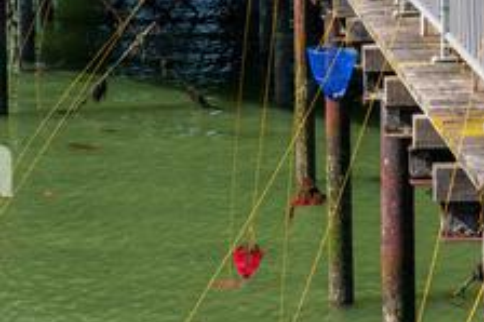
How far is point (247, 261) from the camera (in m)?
16.375
